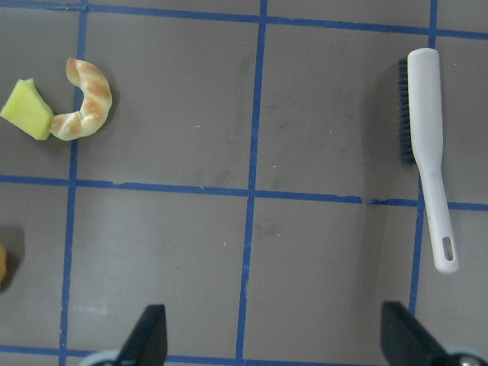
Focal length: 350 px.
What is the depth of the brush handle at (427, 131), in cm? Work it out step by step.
Actual size ≈ 27.2 cm
Edges: (420, 49), (441, 271)
Size in the image = √((441 − 420)² + (271 − 49)²) = 223 px
Distance from the camera = focal length × actual size / size in the image = 350 × 27.2 / 223 = 42.7 cm
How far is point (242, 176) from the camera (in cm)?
48.8
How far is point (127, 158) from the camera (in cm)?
48.5
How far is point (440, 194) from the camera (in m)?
0.429
